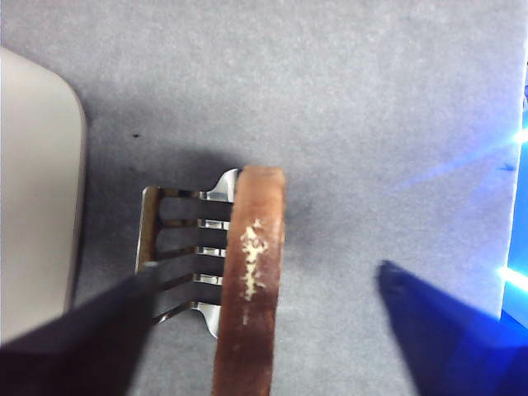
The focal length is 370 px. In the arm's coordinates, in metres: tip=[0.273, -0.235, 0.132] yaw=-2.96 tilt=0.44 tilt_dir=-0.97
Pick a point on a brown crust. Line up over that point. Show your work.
Brown crust: at (251, 272)
Where the gripper would land: (270, 274)
Gap right in the picture ~ -0.001 m
Gap up in the picture ~ 0.003 m
Picture right, in the arm's axes = (cos(yaw), sin(yaw)) = (cos(-2.96), sin(-2.96)) = (-0.984, -0.181)
Picture up, in the arm's axes = (-sin(yaw), cos(yaw)) = (0.181, -0.984)
Move = gap right * picture right + gap up * picture up = -0.001 * (-0.984, -0.181) + 0.003 * (0.181, -0.984) = (0.002, -0.003) m
New position = tip + move = (0.273, -0.235) + (0.002, -0.003) = (0.275, -0.238) m
Distance to move = sqrt(0.002**2 + (-0.003)**2) = 0.004 m
Lined up to begin with (within 0.02 m)? 0.004 < 0.02, so yes
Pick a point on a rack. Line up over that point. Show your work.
Rack: at (188, 250)
Where the gripper would land: (270, 274)
Gap right in the picture ~ -0.082 m
Gap up in the picture ~ -0.004 m
Picture right, in the arm's axes = (cos(yaw), sin(yaw)) = (cos(-2.96), sin(-2.96)) = (-0.984, -0.181)
Picture up, in the arm's axes = (-sin(yaw), cos(yaw)) = (0.181, -0.984)
Move = gap right * picture right + gap up * picture up = -0.082 * (-0.984, -0.181) + (-0.004) * (0.181, -0.984) = (0.080, 0.019) m
New position = tip + move = (0.273, -0.235) + (0.080, 0.019) = (0.353, -0.216) m
Distance to move = sqrt(0.080**2 + 0.019**2) = 0.082 m
Lined up to begin with (within 0.02 m)? 0.082 >= 0.02, so no
